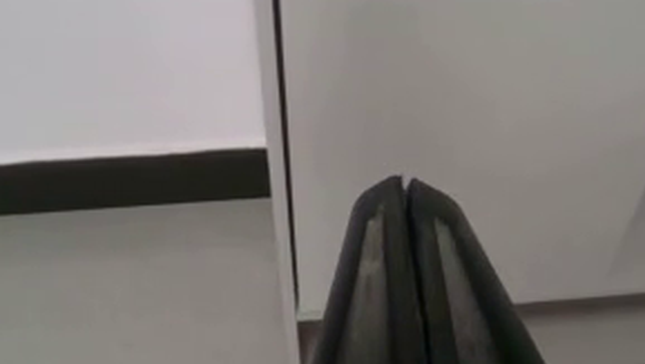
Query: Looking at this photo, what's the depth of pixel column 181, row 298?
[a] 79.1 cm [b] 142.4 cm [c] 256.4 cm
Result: [a]
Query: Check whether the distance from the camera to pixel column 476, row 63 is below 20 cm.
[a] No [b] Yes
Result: [a]
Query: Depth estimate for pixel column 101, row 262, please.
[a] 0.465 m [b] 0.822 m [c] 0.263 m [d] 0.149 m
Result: [b]
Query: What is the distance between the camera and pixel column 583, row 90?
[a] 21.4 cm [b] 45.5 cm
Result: [b]
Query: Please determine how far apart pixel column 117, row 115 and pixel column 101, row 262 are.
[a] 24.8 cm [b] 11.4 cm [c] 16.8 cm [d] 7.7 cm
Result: [c]
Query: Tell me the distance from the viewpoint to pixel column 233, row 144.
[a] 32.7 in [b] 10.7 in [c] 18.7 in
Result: [a]
